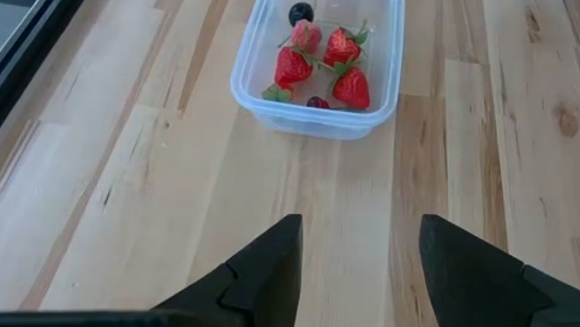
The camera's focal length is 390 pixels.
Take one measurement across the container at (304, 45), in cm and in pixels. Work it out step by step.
True size: about 13.0 cm
Edges: (243, 37), (401, 59)
Size in pixels = sqrt((401 - 243)^2 + (59 - 37)^2) = 160 px
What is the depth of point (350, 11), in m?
0.387
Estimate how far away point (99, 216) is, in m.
0.274
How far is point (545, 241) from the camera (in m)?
0.285
